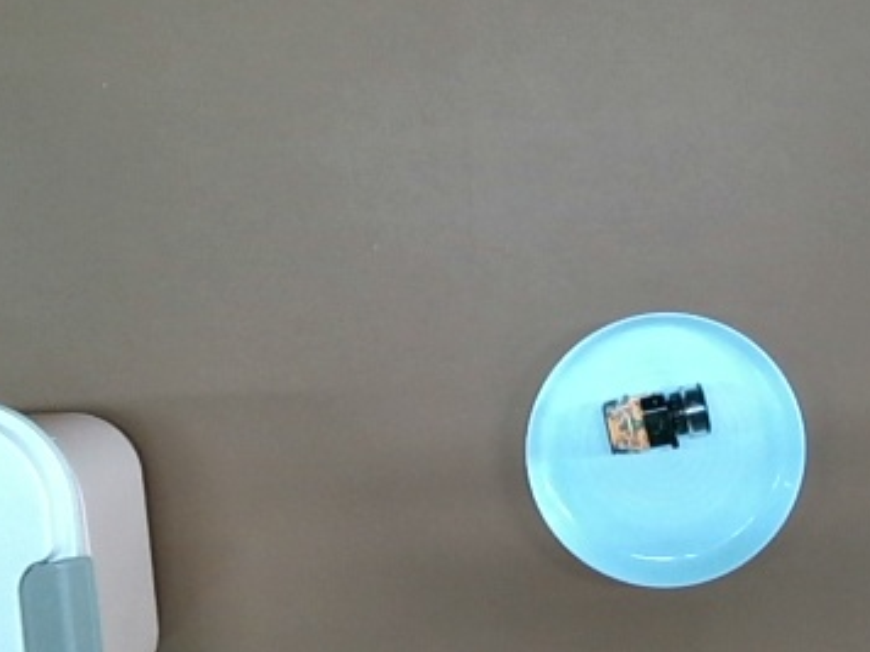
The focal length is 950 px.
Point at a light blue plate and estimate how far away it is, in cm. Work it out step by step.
Pixel: (668, 514)
Endpoints: (567, 547), (762, 352)
Apparent size = √((762 − 567)² + (547 − 352)²) = 276 px
Physical size ≈ 18.4 cm
Distance from the camera = focal length × physical size / apparent size = 950 × 18.4 / 276 = 63.3 cm
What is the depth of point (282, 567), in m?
0.652
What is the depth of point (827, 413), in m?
0.638
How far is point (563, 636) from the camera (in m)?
0.653
